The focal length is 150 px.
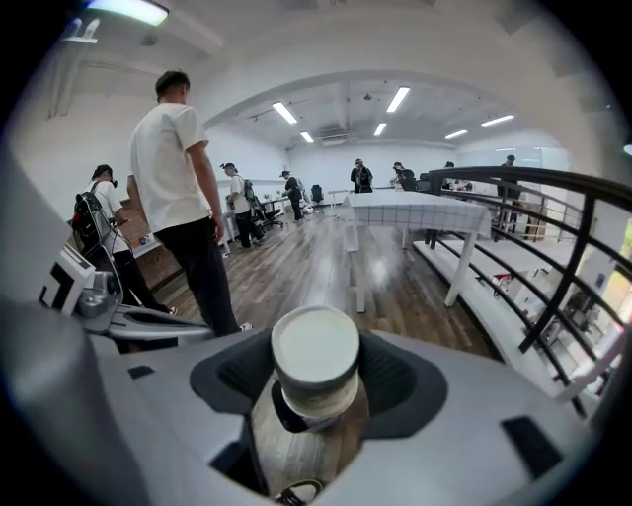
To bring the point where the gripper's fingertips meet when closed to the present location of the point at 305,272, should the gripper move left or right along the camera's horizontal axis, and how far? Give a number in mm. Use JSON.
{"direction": "left", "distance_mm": 131}

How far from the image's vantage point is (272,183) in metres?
4.885

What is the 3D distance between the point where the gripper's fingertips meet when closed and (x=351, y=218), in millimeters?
674

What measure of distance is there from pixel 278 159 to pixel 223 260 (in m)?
4.844

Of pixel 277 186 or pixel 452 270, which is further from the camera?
pixel 277 186

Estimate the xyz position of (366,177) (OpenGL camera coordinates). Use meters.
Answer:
(1.120, 1.826, -3.097)

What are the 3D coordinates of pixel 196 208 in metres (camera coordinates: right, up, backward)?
(-0.549, 0.221, -0.546)

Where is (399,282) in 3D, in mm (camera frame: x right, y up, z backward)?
(758, -233, -1281)

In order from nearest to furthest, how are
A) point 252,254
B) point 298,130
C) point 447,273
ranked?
point 447,273 < point 252,254 < point 298,130

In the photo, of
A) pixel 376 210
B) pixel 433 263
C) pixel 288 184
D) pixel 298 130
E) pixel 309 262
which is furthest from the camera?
pixel 298 130

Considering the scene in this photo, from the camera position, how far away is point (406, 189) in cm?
214.0

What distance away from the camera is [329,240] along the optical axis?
2520 mm

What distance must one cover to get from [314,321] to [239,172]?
4.380m

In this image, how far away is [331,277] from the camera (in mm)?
1511

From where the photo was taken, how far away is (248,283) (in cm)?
160.7

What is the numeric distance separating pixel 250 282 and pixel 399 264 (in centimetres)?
170.2

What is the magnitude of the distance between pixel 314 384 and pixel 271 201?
430.9cm

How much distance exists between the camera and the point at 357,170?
3.099 m

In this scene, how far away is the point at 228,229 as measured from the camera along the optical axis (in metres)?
3.187

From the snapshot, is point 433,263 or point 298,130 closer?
point 433,263

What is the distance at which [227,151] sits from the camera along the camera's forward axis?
277.9 centimetres

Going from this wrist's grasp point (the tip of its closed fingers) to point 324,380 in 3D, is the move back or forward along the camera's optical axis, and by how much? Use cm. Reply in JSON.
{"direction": "back", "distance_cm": 4.1}

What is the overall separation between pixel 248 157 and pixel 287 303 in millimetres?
4286

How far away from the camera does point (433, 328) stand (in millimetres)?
786

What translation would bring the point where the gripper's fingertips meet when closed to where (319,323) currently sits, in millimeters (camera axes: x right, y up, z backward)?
(8, 11, 16)

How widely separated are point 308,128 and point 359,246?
20.044 feet

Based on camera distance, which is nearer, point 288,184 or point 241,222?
point 241,222
